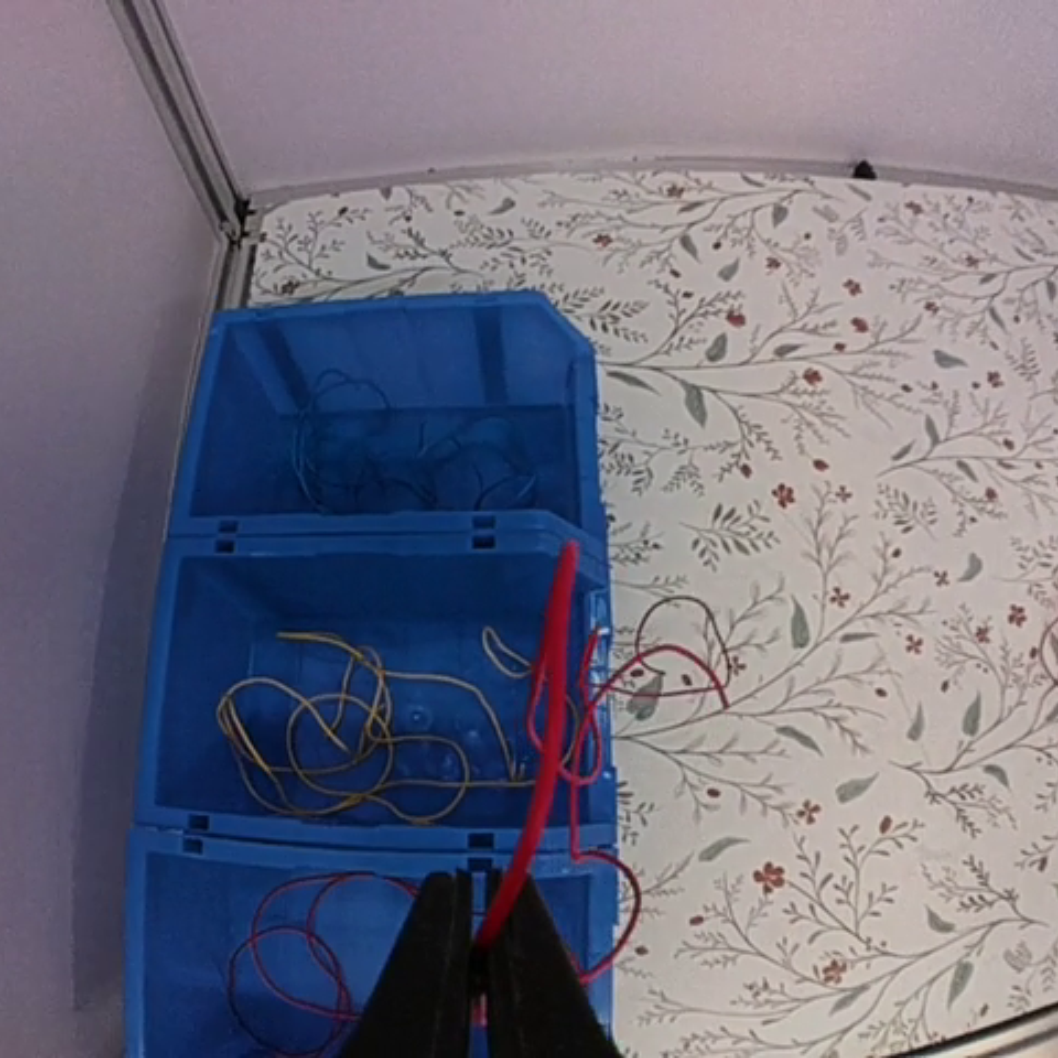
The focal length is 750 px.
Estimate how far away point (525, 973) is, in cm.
6.6
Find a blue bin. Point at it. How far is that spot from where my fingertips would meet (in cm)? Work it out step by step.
Where the fingertips would meet: at (478, 899), depth ~ 9.4 cm
Blue bin: at (422, 408), depth ~ 52.1 cm
Ahead = object depth - fingertip depth = 52.1 - 9.4 = 42.7 cm
Right of the fingertips ~ -3.8 cm
Down from the fingertips ~ -12.9 cm
Distance = sqrt(ahead**2 + right**2 + down**2) = sqrt(42.7**2 + (-3.8)**2 + (-12.9)**2) = 44.8 cm
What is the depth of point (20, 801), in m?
0.346
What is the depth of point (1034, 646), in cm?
42.3
